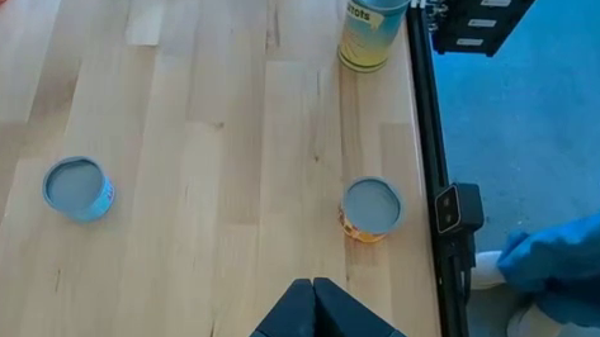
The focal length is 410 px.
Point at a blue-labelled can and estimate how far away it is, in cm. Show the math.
Position in the image: (79, 189)
Opposite edges: (54, 165), (103, 215)
Size in the image = √((103 - 54)² + (215 - 165)²) = 70 px
True size ≈ 7.3 cm
Distance from the camera = focal length × true size / size in the image = 410 × 7.3 / 70 = 42.8 cm
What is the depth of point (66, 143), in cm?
48.4
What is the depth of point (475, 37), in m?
0.728
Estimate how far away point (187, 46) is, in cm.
53.8
